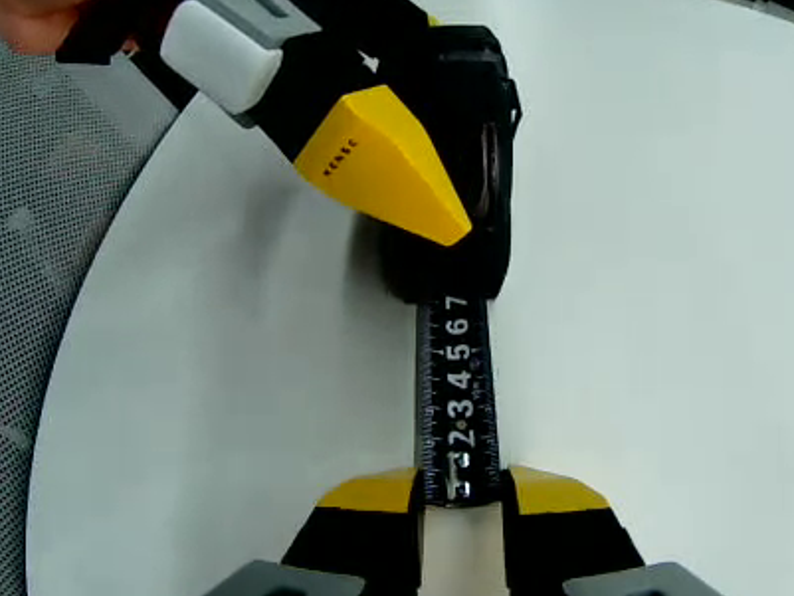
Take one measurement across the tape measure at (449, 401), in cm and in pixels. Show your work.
Physical size ~ 2.5 cm
Endpoints: (416, 404), (493, 398)
Size in the image = sqrt((493 - 416)**2 + (404 - 398)**2) = 77 px
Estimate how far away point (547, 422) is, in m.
0.136
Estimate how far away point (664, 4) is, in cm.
37.1
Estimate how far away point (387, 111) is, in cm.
10.1
